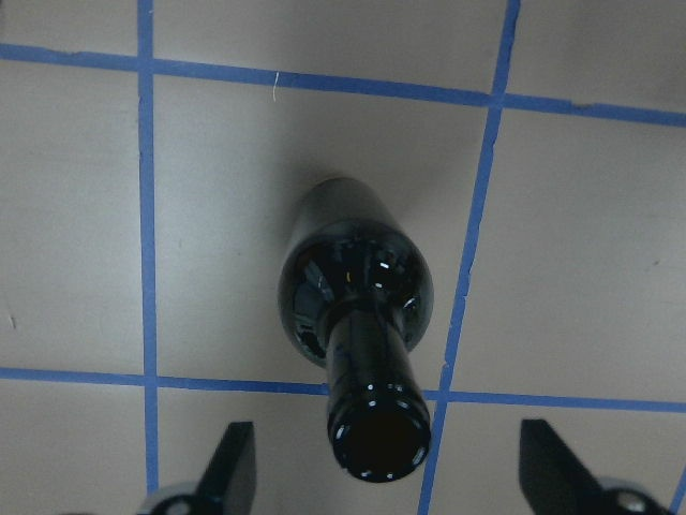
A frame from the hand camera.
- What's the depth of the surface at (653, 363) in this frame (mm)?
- Approximately 420 mm.
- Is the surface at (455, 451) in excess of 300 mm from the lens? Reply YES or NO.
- YES
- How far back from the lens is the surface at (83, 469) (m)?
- Looks like 0.423 m.
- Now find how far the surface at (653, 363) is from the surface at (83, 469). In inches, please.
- 19.5 in
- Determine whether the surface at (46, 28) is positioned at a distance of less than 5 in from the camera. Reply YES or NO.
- NO
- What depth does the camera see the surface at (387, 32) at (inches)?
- 13.1 in, roughly.
